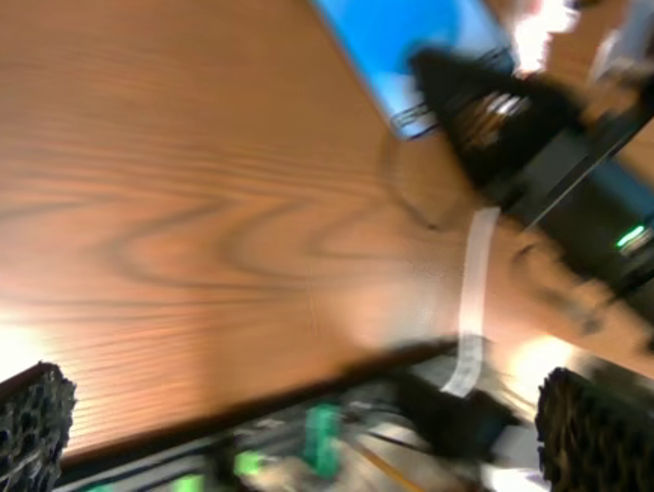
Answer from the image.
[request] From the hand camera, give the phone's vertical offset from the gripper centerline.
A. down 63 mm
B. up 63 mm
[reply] B.
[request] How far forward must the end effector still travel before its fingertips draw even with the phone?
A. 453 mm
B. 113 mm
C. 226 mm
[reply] C.
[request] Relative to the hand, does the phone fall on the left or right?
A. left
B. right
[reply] B.
